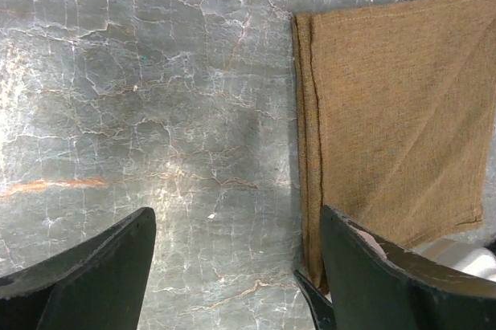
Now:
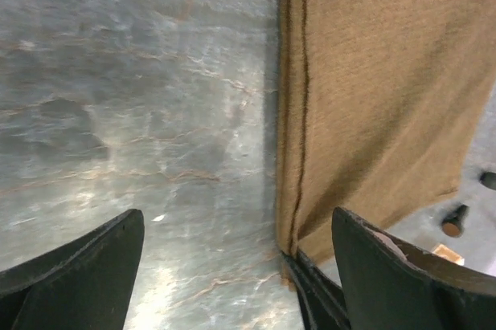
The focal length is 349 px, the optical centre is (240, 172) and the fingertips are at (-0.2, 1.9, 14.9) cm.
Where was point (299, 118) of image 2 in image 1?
[315, 129]
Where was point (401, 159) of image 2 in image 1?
[415, 180]
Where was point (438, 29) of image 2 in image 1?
[427, 67]
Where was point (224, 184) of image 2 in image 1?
[261, 192]
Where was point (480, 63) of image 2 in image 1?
[474, 99]
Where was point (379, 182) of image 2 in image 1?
[398, 201]
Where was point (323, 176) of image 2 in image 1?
[343, 185]
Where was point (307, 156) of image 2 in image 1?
[324, 162]
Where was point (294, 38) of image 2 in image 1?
[305, 71]
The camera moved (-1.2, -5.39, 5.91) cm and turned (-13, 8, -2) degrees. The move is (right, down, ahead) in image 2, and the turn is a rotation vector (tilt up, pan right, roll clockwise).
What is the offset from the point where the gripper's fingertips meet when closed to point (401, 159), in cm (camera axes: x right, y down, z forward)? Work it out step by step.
Match in image 1: (415, 180)
Lens distortion: small
Corrected for the turn = (415, 180) rotated by (13, -8, 2) degrees = (361, 107)
Disparity in y = 107 - 159 = -52 px
Pixels from centre = 107 - 172 = -65 px
Depth = (focal length · move down - pixels from centre · move ahead) / disparity = (349 · (-5.39) - (-65) · 5.91) / (-52) = (-1881.11 - (-384.15)) / (-52) = -1496.96 / (-52) = 28.8 cm
Right of the camera = (x - centre x) · depth / focal length = (401 - 240) · 28.8 / 349 = 13.3 cm
Down from the camera = (y - centre y) · depth / focal length = (159 - 172) · 28.8 / 349 = -1.1 cm
Offset = (right, down, depth) - fingertips = (13.3, -1.1, 28.8) - (-0.2, 1.9, 14.9) = (13.5, -3.0, 13.9) cm
If I closed now, would that point be between the fingertips? no
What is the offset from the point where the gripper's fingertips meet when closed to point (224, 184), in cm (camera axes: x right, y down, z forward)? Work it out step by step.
Match in image 1: (261, 192)
Lens distortion: small
Corrected for the turn = (261, 192) rotated by (13, -8, 2) degrees = (213, 112)
Disparity in y = 112 - 184 = -72 px
Pixels from centre = 112 - 172 = -60 px
Depth = (focal length · move down - pixels from centre · move ahead) / disparity = (349 · (-5.39) - (-60) · 5.91) / (-72) = (-1881.11 - (-354.6)) / (-72) = -1526.51 / (-72) = 21.2 cm
Right of the camera = (x - centre x) · depth / focal length = (224 - 240) · 21.2 / 349 = -1.0 cm
Down from the camera = (y - centre y) · depth / focal length = (184 - 172) · 21.2 / 349 = 0.7 cm
Offset = (right, down, depth) - fingertips = (-1.0, 0.7, 21.2) - (-0.2, 1.9, 14.9) = (-0.8, -1.2, 6.3) cm
If I closed now, would that point be between the fingertips? no
